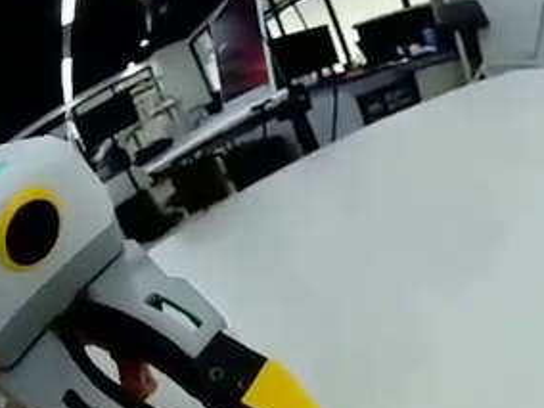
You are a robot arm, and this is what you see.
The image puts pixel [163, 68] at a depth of 437.0 centimetres.
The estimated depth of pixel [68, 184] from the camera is 13.2 centimetres.
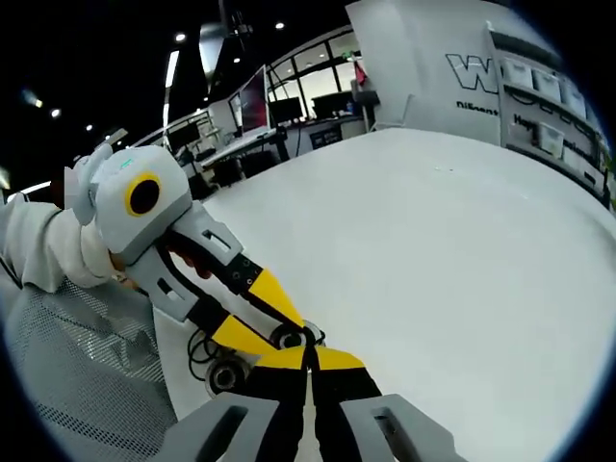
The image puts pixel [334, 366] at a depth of 8.1 centimetres.
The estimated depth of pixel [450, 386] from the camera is 9.1 centimetres.
